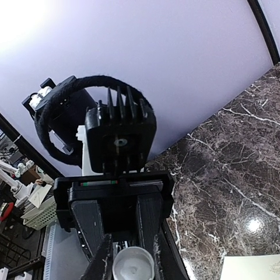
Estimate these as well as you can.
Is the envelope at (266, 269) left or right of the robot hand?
Right, as far as I can tell.
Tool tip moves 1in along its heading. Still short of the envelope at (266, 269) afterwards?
Yes.
